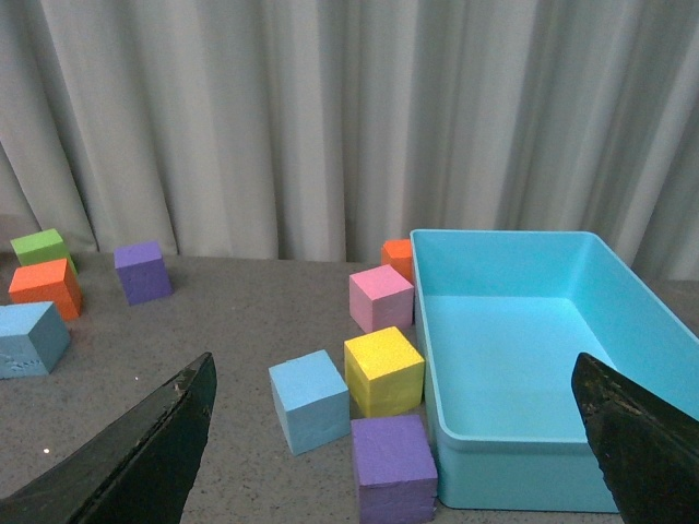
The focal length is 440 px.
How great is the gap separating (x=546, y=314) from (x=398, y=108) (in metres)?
0.346

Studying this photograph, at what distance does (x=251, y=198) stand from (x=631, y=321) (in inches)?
20.51

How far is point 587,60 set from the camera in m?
0.566

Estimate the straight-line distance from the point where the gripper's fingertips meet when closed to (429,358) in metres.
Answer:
0.278

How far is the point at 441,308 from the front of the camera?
0.592 meters

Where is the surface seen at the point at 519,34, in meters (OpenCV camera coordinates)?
(0.211, -0.291, 0.537)

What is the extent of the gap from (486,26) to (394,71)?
0.130 metres

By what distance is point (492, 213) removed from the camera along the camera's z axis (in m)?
0.662

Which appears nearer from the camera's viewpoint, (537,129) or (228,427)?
(228,427)

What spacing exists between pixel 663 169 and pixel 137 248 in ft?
2.451

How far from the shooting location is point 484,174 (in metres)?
0.644

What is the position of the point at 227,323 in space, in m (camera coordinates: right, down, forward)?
(-0.160, 0.074, 0.569)

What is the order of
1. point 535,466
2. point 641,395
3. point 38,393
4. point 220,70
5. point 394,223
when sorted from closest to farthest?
point 641,395
point 535,466
point 38,393
point 220,70
point 394,223

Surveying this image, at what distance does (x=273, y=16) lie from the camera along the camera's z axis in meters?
0.560

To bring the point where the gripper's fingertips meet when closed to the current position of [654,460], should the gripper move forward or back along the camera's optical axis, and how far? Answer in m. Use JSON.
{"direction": "back", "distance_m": 0.025}

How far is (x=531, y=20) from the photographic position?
0.524m

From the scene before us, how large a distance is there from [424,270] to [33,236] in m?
0.591

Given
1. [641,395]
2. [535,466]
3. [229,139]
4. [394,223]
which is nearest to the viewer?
[641,395]

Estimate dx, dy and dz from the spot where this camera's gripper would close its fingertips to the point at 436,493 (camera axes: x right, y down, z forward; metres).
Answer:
(0.058, 0.150, 0.228)

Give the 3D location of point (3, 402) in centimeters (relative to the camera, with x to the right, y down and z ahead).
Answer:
(-36.8, 14.3, 45.8)

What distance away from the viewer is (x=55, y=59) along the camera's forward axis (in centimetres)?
59.3

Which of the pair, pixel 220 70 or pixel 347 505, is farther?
pixel 220 70

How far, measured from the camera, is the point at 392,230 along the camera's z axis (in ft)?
2.291

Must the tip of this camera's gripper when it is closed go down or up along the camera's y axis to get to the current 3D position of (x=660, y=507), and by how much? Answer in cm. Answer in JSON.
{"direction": "down", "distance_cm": 1.9}

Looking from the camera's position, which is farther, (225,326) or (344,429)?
(225,326)

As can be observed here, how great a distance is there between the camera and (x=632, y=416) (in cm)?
8.0

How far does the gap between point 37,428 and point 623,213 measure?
0.795 meters
